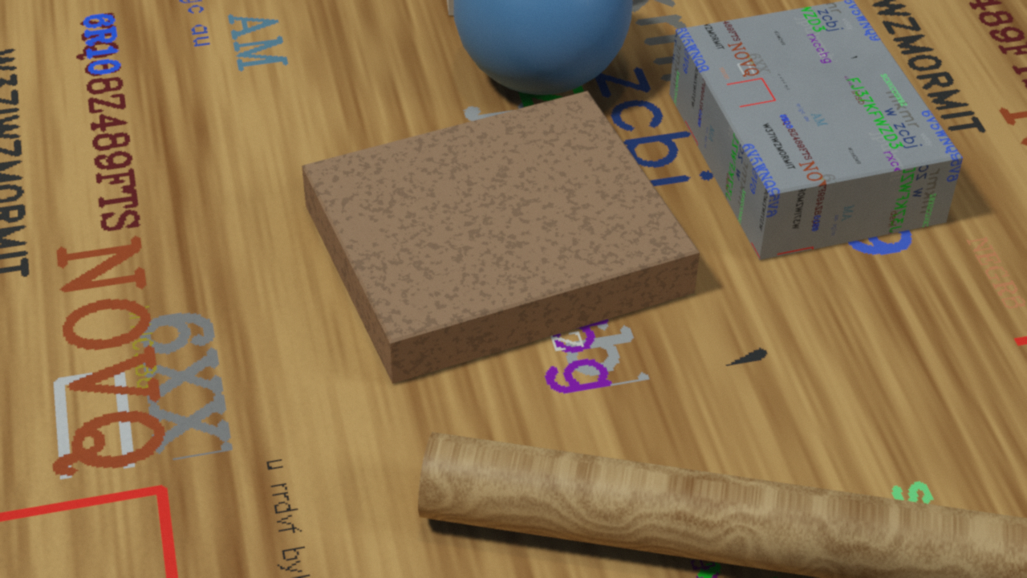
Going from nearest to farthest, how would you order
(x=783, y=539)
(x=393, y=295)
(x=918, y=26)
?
(x=783, y=539), (x=393, y=295), (x=918, y=26)

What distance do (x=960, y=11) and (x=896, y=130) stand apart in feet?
0.394

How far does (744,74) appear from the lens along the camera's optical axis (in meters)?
0.606

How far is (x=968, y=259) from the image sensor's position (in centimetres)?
58.9

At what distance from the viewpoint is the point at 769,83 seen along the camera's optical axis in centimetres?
60.3

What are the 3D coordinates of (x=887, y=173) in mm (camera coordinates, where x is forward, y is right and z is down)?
(574, 122, -37)

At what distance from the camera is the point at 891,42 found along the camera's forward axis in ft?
2.198

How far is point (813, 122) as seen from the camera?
23.20 inches

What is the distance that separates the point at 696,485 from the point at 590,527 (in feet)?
0.103

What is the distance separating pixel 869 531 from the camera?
1.577 ft

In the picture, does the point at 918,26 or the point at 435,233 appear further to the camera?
the point at 918,26

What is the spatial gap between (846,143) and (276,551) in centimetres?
22.9

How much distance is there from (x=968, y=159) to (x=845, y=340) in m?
0.103

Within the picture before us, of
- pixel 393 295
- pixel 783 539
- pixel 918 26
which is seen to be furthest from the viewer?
pixel 918 26

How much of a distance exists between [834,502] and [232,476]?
6.88 inches

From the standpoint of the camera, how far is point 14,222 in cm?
59.5

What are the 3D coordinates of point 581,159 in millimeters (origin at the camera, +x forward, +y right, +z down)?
(591, 23, -43)

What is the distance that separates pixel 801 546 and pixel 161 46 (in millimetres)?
320

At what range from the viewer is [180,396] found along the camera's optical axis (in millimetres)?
543

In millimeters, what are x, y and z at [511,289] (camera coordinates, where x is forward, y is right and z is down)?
(548, -1, 0)

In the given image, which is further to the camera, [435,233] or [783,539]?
[435,233]

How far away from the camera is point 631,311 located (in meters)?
0.569
